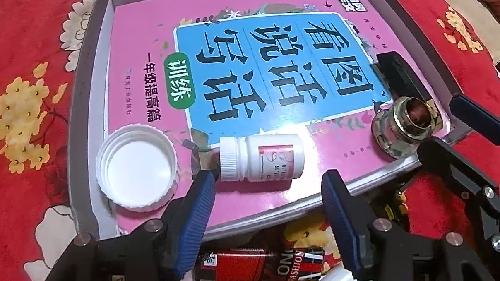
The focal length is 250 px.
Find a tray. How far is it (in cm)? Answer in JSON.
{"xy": [85, 85], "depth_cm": 14.0}
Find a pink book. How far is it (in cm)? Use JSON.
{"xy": [231, 52], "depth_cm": 19.8}
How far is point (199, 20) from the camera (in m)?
0.211
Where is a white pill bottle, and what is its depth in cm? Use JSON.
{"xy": [260, 162], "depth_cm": 13.2}
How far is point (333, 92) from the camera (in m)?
0.197
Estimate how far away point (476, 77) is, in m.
0.274
